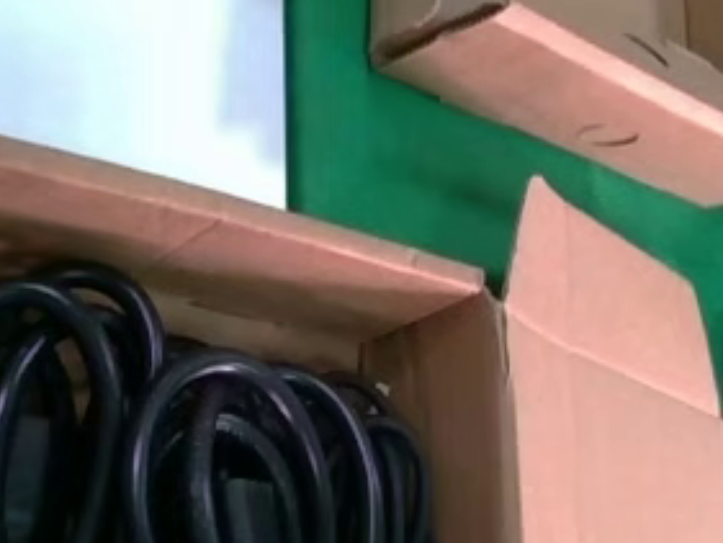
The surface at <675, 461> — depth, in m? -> 0.334
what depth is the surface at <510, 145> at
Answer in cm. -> 34.8
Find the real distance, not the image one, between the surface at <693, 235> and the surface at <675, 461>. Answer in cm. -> 10.6
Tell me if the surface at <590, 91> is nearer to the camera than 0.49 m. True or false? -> true
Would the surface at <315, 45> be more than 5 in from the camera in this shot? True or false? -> true
